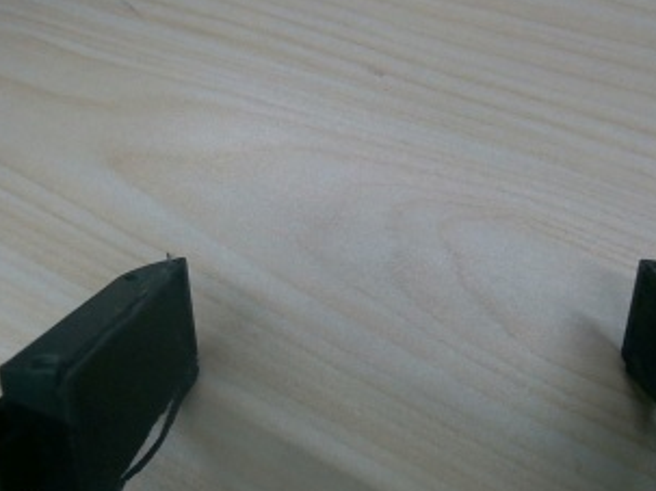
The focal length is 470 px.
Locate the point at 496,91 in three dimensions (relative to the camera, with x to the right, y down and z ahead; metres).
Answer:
(0.048, -0.044, 0.131)

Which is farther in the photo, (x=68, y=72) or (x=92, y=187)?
(x=68, y=72)

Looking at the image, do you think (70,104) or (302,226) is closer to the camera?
(302,226)

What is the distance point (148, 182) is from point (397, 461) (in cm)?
9.1

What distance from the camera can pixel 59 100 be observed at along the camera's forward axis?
0.14m

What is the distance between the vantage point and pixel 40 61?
150 millimetres

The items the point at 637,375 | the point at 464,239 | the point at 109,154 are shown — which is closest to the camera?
the point at 637,375

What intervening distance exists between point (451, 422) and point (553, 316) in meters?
0.03

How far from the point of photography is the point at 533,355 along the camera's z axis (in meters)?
0.10

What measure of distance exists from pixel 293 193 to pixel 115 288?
56mm

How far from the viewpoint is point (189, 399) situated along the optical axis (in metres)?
0.10

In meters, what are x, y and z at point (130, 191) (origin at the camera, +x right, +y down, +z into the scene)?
(-0.050, -0.014, 0.125)

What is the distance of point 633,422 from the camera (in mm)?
89

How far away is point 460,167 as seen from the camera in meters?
0.12

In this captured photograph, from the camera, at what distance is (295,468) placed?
9.2 cm

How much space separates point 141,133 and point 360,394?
92mm

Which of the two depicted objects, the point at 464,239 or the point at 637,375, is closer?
the point at 637,375

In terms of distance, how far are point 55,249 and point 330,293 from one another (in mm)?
68

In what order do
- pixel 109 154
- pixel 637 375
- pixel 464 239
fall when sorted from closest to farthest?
1. pixel 637 375
2. pixel 464 239
3. pixel 109 154

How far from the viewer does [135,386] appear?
0.222 feet

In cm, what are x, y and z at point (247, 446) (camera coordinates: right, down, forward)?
(-1.6, 4.0, 9.4)

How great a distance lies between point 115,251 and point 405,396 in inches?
3.00

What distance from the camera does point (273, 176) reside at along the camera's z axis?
0.12m
